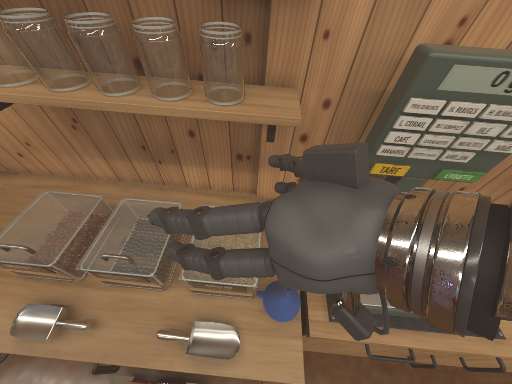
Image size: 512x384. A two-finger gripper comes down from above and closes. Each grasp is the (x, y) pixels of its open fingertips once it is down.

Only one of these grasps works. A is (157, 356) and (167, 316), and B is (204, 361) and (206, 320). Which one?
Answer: B

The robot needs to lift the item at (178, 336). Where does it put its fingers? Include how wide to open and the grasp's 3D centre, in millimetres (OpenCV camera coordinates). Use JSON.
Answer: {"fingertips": [[195, 360], [204, 319]], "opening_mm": 90, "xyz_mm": [-150, 393, 541]}

